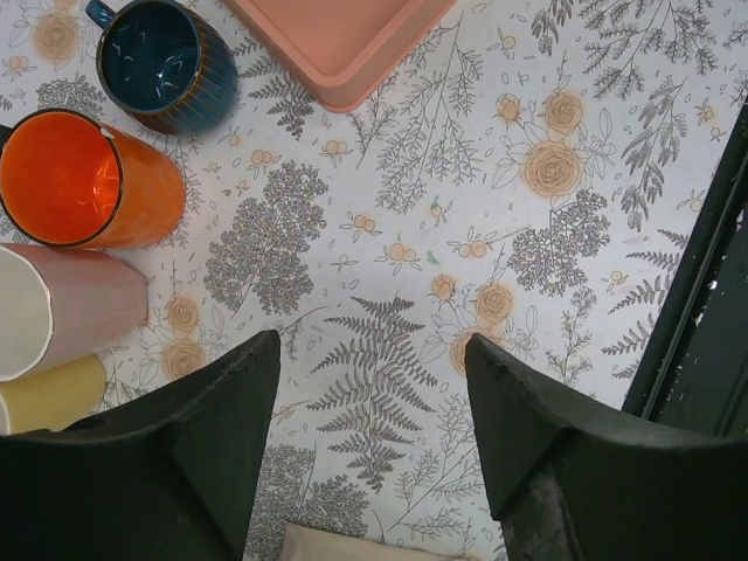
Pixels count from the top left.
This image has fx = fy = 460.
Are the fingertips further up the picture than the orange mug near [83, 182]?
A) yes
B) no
B
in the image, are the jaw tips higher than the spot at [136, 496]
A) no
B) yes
B
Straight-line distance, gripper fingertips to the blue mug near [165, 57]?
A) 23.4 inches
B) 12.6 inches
B
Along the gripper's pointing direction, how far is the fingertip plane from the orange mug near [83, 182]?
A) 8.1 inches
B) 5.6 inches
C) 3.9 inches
A
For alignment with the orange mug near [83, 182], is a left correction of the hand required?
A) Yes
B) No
A
